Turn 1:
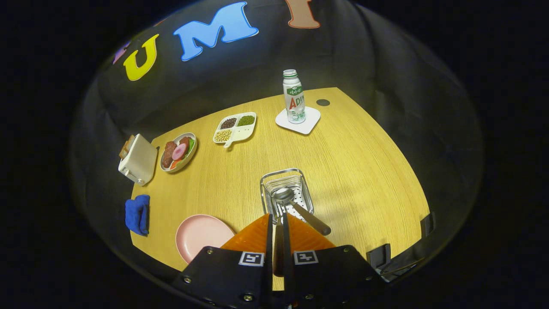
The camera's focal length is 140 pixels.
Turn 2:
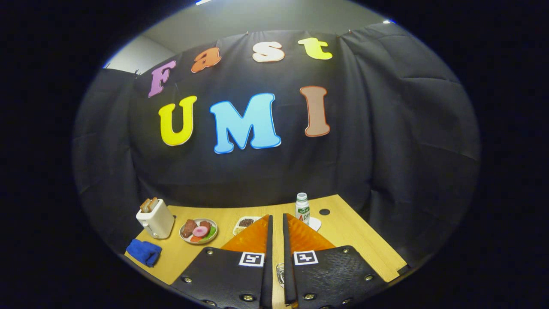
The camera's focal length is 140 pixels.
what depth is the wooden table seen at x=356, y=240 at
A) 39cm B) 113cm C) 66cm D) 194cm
A

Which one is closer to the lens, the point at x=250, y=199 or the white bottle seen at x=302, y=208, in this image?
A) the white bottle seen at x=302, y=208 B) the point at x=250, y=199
A

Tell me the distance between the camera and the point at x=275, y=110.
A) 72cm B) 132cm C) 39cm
A

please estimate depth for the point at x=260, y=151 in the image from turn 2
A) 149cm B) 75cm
B

